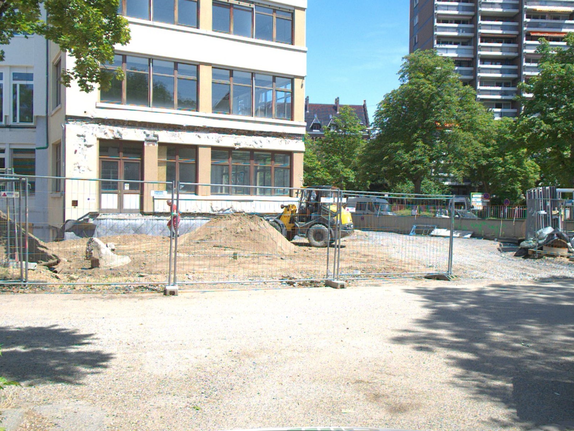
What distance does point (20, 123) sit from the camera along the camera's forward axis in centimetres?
3331

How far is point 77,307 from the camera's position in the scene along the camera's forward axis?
9.29 meters

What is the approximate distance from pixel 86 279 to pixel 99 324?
4785 millimetres

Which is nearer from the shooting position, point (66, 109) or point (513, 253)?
point (513, 253)

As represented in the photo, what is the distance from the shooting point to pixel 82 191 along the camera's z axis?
28.3 metres

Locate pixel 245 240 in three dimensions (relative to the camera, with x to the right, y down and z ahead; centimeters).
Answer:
(-153, 87, 2166)

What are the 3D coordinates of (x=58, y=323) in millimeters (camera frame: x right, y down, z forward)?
(-3155, 1418, 8095)

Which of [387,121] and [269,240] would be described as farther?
[387,121]

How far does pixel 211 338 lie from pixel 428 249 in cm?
1834

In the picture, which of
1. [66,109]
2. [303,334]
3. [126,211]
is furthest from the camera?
[126,211]

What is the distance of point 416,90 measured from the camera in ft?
138

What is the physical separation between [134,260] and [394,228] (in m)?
27.2

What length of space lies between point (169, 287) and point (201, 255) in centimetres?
764

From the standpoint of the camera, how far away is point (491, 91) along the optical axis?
7684 centimetres

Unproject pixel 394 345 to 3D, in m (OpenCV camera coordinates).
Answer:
(1.30, 1.49, 6.94)

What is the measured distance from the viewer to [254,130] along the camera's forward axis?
3271 centimetres

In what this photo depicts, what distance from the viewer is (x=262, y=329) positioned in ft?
25.9

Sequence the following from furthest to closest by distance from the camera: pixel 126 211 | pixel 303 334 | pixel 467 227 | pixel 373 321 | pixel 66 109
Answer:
1. pixel 467 227
2. pixel 126 211
3. pixel 66 109
4. pixel 373 321
5. pixel 303 334

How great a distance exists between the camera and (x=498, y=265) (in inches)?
714

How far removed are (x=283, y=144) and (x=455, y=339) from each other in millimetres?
27016

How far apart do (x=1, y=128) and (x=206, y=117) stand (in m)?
12.0

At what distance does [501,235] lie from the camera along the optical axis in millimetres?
32484

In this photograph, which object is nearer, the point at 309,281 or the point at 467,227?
the point at 309,281
